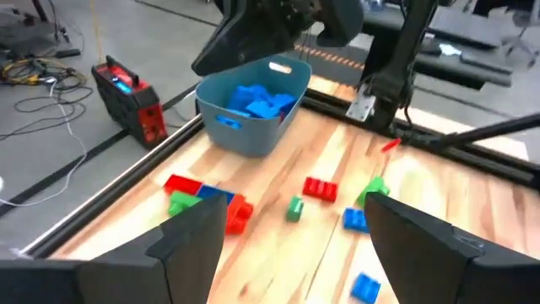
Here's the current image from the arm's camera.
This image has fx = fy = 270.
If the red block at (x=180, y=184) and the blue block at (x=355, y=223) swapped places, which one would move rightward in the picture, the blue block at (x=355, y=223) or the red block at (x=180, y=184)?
the red block
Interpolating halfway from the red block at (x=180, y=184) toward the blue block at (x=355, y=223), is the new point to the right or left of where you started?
right
